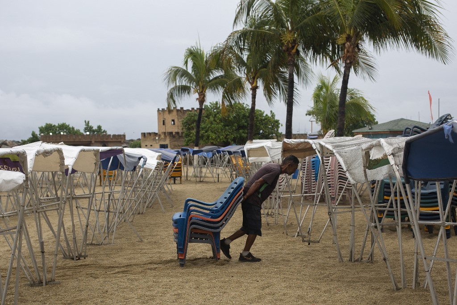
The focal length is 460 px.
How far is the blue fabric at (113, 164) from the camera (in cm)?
820.3
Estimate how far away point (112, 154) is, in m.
6.121
